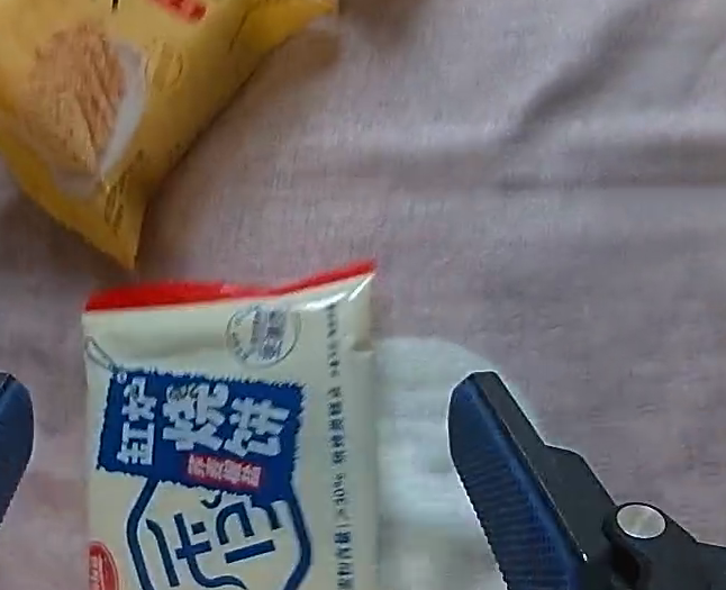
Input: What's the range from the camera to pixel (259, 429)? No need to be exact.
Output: 142 mm
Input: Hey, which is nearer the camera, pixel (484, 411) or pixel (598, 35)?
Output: pixel (484, 411)
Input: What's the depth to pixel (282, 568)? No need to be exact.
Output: 137 mm
